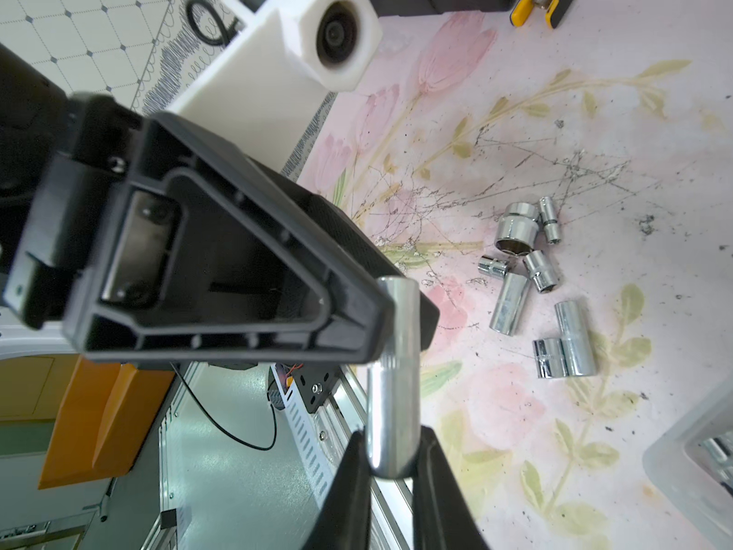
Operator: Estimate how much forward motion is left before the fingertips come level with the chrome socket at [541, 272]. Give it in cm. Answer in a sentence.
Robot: In the gripper's forward direction, the gap from the tips to the chrome socket at [541, 272] measures 14.9 cm.
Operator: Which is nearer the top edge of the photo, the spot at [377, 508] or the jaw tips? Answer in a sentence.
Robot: The jaw tips are nearer the top of the photo than the spot at [377, 508].
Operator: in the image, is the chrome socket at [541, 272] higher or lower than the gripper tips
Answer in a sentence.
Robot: The chrome socket at [541, 272] is higher in the image.
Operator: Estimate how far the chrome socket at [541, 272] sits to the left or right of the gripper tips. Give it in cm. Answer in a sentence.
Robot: The TCP must translate sideways to align with the chrome socket at [541, 272], by 11.5 cm right.
